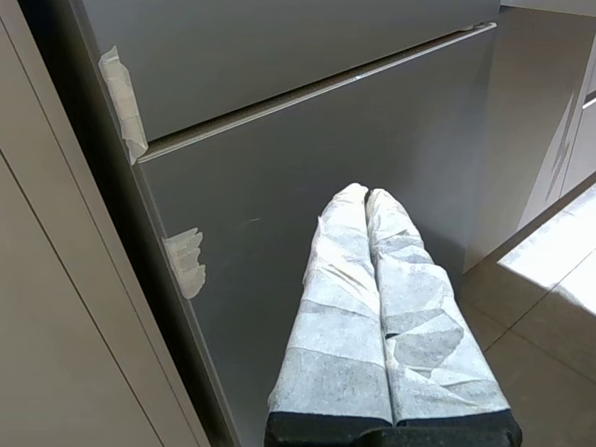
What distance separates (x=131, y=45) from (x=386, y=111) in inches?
14.31

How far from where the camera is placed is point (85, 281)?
0.583m

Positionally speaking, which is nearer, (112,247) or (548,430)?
(112,247)

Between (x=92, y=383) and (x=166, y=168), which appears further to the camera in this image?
(x=92, y=383)

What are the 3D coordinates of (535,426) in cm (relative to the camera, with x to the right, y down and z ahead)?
(52.7, 45.2, 100.6)

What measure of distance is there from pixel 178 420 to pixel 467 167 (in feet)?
2.242

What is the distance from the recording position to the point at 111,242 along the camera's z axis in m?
0.584

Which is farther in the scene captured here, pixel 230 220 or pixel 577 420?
pixel 577 420

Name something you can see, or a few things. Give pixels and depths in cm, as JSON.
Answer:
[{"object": "fridge drawer", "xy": [266, 33], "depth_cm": 49.3}, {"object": "lowest grey fridge panel", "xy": [324, 145], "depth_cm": 61.3}]

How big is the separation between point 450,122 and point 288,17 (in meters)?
0.379

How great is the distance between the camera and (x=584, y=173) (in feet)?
5.069

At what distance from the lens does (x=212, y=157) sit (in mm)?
515

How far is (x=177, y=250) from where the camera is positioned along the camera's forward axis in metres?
0.540

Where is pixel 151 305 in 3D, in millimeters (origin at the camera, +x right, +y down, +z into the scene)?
(-216, 121, 702)

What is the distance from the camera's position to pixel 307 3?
50.7cm

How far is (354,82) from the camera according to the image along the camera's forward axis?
0.600 meters

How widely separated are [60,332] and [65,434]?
0.177 meters

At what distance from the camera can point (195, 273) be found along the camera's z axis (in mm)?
570
